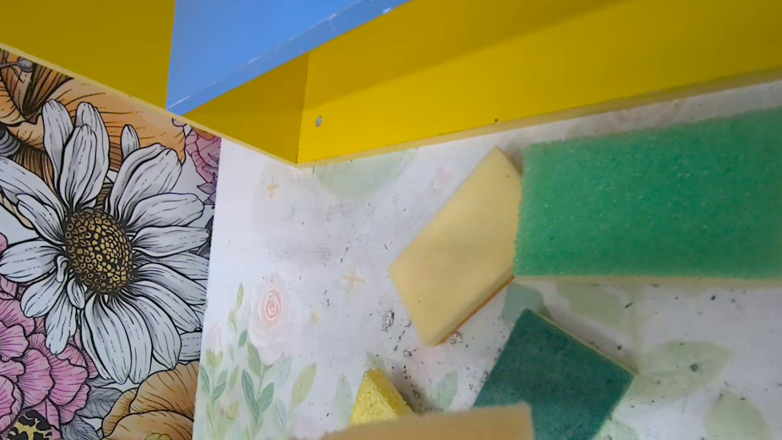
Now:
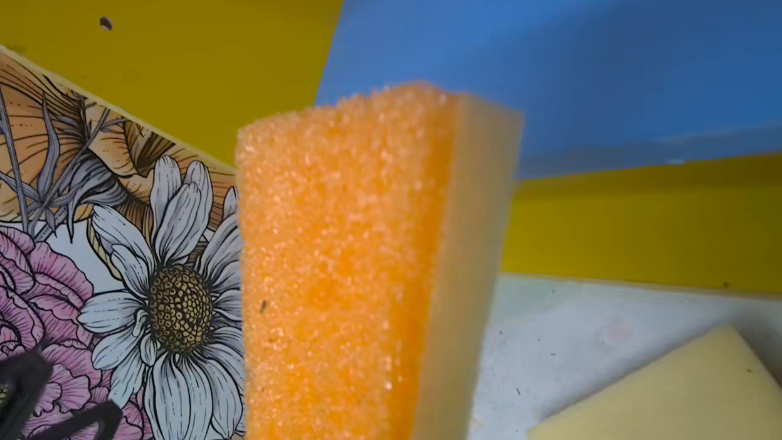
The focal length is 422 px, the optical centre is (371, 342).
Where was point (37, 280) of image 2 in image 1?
out of view
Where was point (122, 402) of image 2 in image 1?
[61, 345]
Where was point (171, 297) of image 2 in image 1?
[87, 240]
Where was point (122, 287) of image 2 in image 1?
[36, 236]
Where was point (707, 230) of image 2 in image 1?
[483, 82]
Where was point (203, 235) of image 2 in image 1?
[106, 176]
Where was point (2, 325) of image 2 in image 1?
out of view
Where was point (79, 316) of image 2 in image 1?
out of view
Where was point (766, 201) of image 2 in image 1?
[512, 51]
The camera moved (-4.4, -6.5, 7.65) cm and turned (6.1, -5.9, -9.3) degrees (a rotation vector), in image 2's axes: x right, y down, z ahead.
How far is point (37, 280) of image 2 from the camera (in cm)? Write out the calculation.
Same point in image 1: out of view, so can't triangulate
Depth: about 44.5 cm
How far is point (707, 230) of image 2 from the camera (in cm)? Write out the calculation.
Same point in image 1: (483, 82)
Lens distortion: small, but non-square pixels can throw off triangulation
Depth: about 21.8 cm
